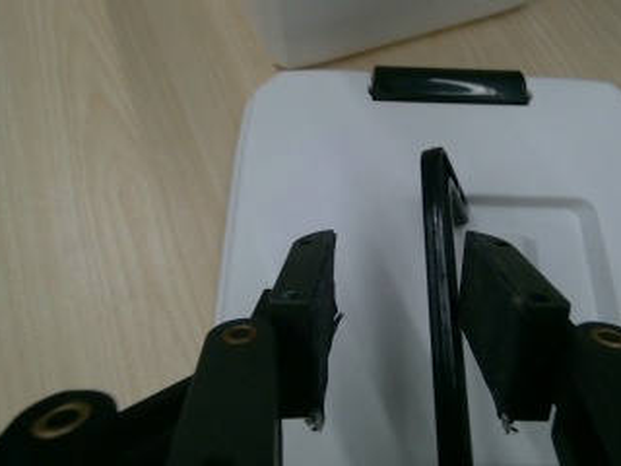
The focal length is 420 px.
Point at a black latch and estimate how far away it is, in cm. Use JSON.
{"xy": [449, 82], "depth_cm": 18.0}
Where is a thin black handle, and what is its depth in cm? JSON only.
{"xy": [441, 222], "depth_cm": 9.7}
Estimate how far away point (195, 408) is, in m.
0.054
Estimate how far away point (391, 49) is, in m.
0.227
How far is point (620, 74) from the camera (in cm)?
22.8
